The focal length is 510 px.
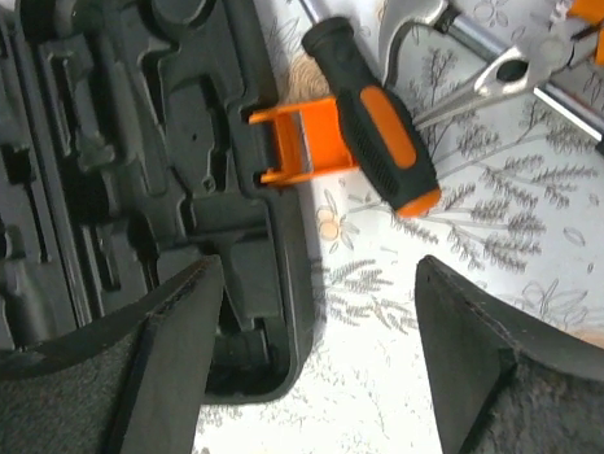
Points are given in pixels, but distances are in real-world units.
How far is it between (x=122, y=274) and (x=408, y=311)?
162mm

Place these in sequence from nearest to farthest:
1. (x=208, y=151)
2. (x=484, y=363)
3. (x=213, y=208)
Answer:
(x=484, y=363) < (x=208, y=151) < (x=213, y=208)

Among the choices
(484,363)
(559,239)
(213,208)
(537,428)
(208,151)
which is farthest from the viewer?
(213,208)

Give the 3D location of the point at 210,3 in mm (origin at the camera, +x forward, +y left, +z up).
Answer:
(249, 46, 112)

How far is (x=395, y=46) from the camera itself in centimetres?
22.3

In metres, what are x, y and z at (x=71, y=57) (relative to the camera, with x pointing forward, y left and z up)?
(0.292, 0.133, 0.098)

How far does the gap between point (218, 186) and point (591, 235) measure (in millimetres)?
179

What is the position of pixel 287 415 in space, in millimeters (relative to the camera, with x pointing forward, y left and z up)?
(297, 8, -108)

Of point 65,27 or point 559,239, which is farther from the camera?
point 65,27

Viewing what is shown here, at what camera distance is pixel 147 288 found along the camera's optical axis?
0.289m

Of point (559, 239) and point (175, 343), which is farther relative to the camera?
point (559, 239)

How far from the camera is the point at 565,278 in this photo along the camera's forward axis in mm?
219

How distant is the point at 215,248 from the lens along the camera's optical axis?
0.276m

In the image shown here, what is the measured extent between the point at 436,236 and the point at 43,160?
0.230 meters

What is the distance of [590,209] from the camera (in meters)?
0.210

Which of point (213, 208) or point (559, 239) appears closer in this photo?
point (559, 239)

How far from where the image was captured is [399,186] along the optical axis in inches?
8.29

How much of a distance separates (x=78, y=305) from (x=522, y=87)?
269 mm

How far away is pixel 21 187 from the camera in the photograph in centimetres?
32.4

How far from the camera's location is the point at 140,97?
28.5 cm

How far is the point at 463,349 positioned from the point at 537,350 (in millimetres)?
22

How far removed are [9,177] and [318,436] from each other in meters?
0.251

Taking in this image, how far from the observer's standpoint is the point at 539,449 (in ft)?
0.214
